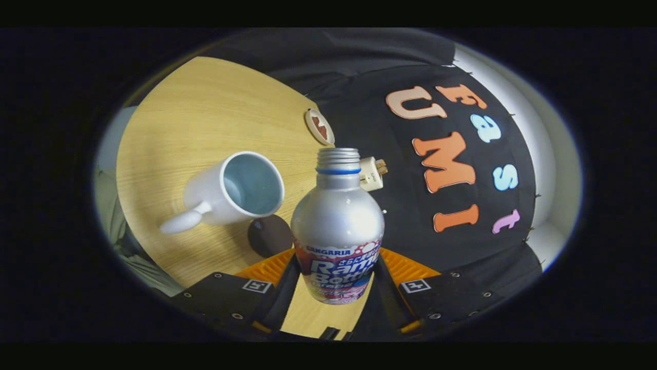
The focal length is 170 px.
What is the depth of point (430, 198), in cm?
77.3
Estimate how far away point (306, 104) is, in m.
0.72
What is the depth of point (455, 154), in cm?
71.3
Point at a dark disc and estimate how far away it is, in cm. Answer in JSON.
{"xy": [269, 235], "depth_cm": 26.0}
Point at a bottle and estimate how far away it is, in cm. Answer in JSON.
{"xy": [337, 226], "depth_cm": 9.2}
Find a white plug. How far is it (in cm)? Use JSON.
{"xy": [372, 173], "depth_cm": 61.6}
